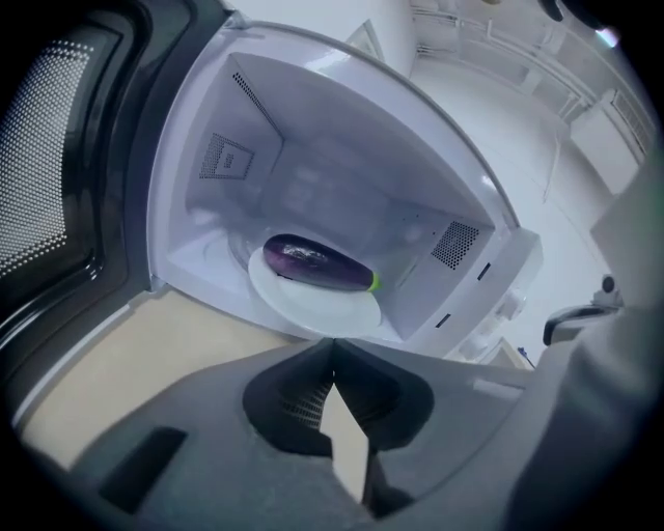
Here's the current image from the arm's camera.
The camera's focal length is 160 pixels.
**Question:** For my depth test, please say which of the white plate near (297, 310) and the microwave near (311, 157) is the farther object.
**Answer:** the microwave

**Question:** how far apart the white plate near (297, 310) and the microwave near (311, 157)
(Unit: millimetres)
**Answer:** 306 mm

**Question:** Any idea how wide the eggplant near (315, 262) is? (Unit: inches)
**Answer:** 1.5 in

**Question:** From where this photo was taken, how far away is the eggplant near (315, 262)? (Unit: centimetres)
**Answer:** 14.5 cm

